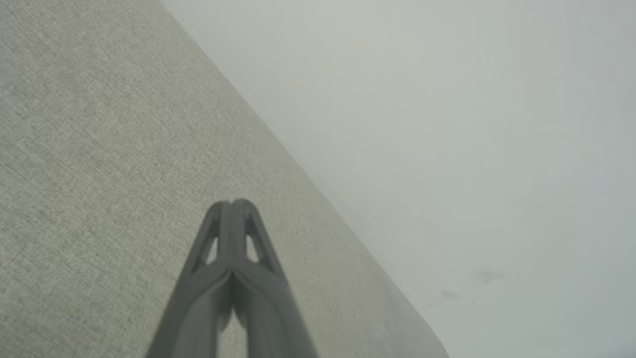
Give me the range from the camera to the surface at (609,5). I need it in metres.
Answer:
0.583 m
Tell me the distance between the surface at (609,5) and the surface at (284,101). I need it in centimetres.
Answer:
47.4 cm
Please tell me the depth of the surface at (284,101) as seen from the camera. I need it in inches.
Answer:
26.1 in
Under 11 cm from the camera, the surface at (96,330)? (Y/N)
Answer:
N
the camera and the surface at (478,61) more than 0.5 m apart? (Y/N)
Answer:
Y
